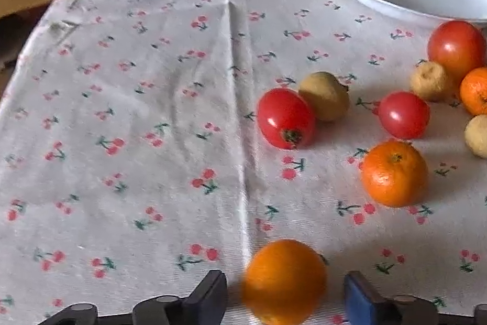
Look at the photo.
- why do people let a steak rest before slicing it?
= resting helps the meat hold onto its juices when you cut it.
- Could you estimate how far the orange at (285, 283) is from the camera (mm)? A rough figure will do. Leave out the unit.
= 143
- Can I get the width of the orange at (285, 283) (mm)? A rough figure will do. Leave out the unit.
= 32
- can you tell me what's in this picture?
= several round fruits and veggies, some red, some orange and some tan, are scattered on a pale cloth with a cherry print, with a dark gripper reaching in from the bottom.
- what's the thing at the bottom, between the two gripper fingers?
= it's an orange.
